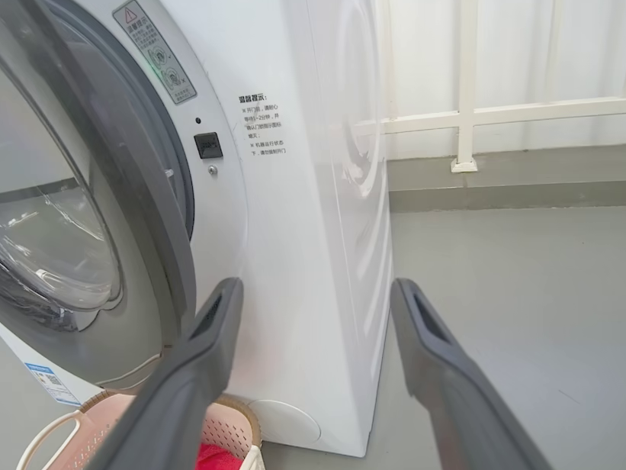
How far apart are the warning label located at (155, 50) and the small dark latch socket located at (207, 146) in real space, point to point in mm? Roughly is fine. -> 87 millimeters
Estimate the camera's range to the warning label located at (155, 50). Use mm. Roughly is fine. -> 323 millimeters
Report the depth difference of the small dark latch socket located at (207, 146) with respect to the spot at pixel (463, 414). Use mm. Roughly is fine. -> 288 millimeters
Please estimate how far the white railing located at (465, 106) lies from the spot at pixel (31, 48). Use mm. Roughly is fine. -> 1205 millimeters
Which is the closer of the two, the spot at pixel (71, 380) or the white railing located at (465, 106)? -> the spot at pixel (71, 380)
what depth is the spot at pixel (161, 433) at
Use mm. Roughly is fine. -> 62 millimeters
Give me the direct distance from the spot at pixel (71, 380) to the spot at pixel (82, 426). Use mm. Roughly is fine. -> 141 millimeters
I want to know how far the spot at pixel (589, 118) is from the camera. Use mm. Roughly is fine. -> 1244 millimeters
